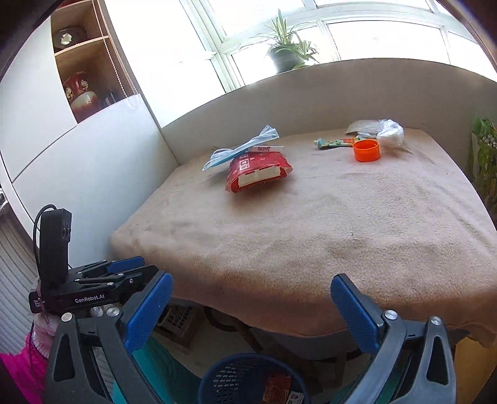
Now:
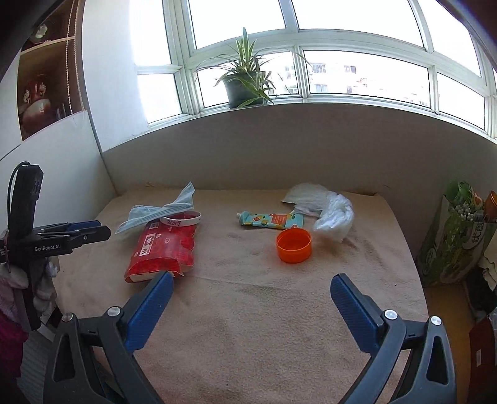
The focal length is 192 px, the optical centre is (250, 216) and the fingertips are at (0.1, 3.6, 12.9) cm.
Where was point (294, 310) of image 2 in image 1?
[381, 183]
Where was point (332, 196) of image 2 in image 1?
[384, 121]
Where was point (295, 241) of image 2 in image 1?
[366, 146]
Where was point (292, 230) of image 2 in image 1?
[362, 141]
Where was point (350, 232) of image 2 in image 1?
[403, 144]
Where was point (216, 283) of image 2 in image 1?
[314, 178]
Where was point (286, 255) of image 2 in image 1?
[363, 155]
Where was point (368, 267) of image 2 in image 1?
[424, 163]
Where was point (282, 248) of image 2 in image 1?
[359, 149]
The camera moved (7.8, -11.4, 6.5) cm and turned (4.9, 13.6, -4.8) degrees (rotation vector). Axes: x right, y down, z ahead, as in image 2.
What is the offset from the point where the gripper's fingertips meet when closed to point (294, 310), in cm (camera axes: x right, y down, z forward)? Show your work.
In image 1: (381, 183)
Lens distortion: too large to triangulate
Depth ≈ 18.7 cm
Right of the camera ≈ 4.8 cm
Down from the camera ≈ 10.2 cm
From the fingertips = (right, down, depth) - fingertips = (4.8, 10.2, 18.7) - (0.1, 3.6, 12.9) = (4.7, 6.6, 5.8) cm
Between the fingers? no
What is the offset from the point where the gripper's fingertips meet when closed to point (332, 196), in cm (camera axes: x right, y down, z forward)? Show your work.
In image 1: (384, 121)
Lens distortion: too large to triangulate
Depth ≈ 29.2 cm
Right of the camera ≈ 13.4 cm
Down from the camera ≈ -3.2 cm
From the fingertips = (right, down, depth) - fingertips = (13.4, -3.2, 29.2) - (0.1, 3.6, 12.9) = (13.3, -6.8, 16.3) cm
Between the fingers? no
